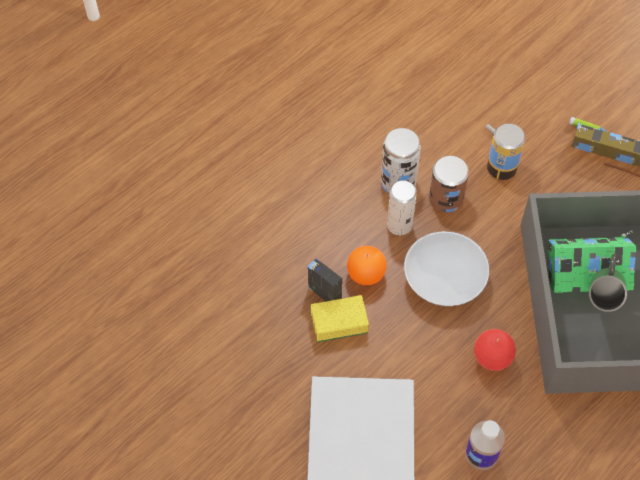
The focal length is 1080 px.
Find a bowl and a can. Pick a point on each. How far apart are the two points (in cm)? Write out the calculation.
Bowl: at (446, 268), depth ≈ 221.5 cm
Can: at (401, 207), depth ≈ 216.3 cm
Gap across the image ≈ 15.6 cm
Depth gap = 221.5 - 216.3 = 5.2 cm
Straight-line distance = sqrt(gap across the image^2 + depth gap^2) = sqrt(15.6^2 + 5.2^2) = 16.4 cm
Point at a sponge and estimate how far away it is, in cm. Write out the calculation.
Pixel: (339, 318)
Opposite edges: (313, 323), (365, 314)
Span in the image = sqrt((365 - 313)^2 + (323 - 314)^2) = 53 px
Physical span ≈ 10.2 cm
Distance = focal length * physical span / span in the image = 1080 * 10.2 / 53 = 207.8 cm
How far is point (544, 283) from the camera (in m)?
2.064
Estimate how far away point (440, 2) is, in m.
2.592
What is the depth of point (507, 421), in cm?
205.0
